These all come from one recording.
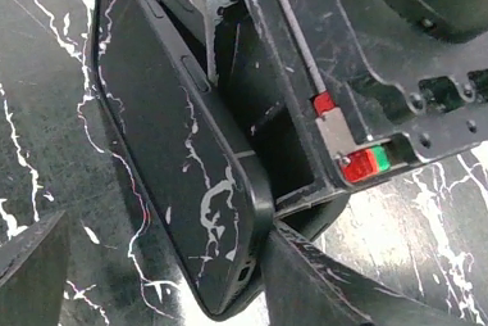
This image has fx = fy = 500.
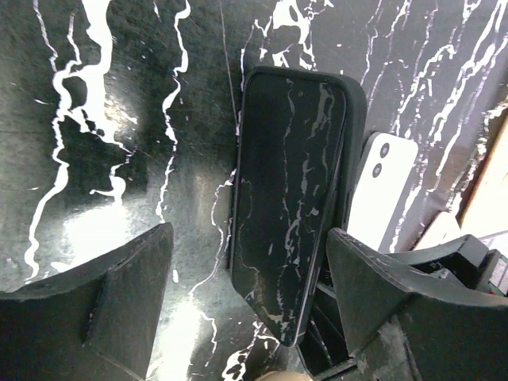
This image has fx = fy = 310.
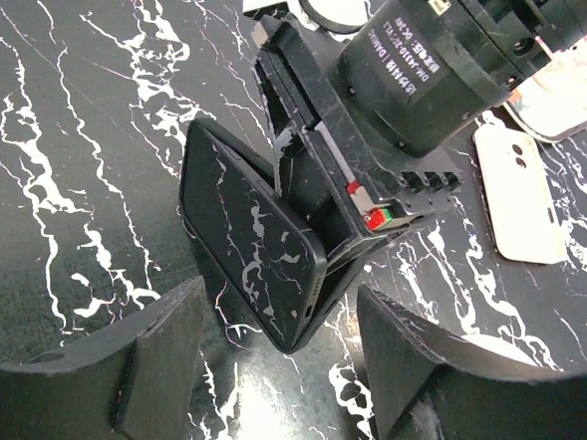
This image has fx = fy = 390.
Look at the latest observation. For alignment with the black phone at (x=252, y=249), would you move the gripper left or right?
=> left
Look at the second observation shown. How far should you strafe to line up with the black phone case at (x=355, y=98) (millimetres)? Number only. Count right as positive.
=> 41
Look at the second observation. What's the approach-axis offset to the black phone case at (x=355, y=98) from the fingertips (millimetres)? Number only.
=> 26
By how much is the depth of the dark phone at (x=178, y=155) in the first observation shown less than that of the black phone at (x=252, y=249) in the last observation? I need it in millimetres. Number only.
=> 36
